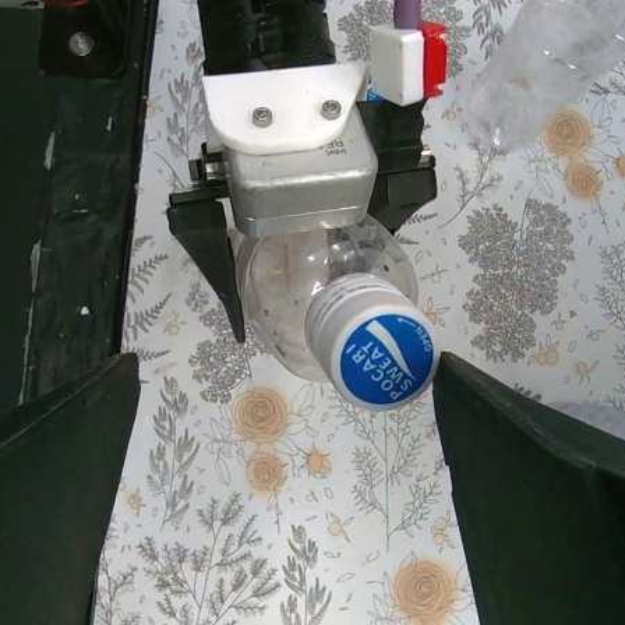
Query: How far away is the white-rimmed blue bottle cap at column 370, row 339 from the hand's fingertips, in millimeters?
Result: 27
